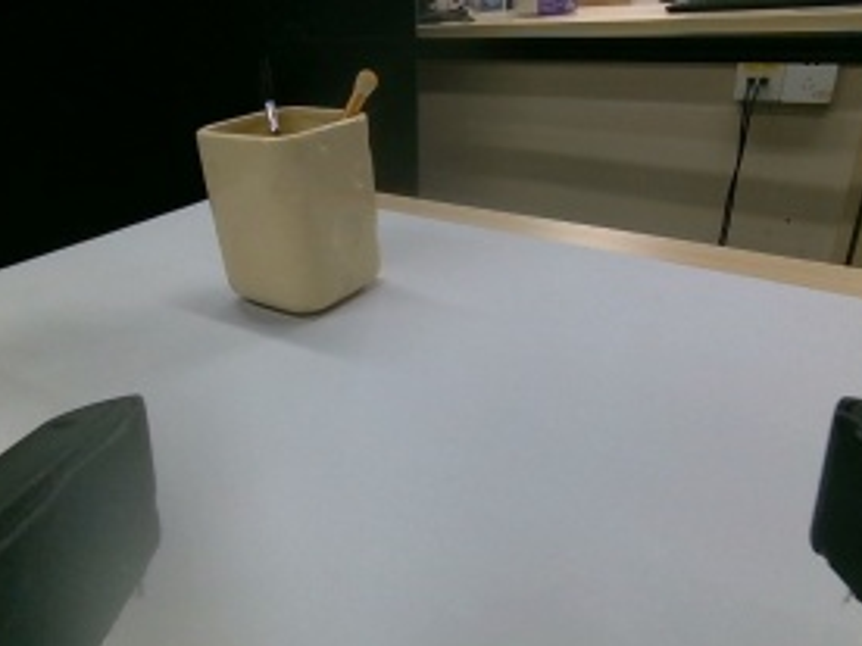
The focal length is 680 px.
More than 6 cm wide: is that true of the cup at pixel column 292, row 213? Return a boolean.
true
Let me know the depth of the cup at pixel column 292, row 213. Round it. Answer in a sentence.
The depth at the cup at pixel column 292, row 213 is 39 cm.
